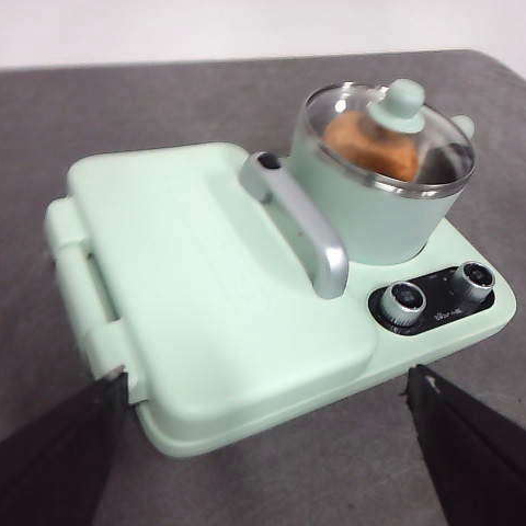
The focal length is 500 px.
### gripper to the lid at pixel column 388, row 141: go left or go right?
Right.

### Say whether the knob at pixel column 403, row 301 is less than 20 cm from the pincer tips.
No.

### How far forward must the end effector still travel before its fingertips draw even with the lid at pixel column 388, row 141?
About 331 mm.

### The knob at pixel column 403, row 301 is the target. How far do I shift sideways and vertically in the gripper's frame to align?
Right: 106 mm, down: 97 mm.

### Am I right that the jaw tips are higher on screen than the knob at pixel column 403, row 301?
No.

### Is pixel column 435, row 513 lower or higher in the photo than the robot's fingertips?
Lower.

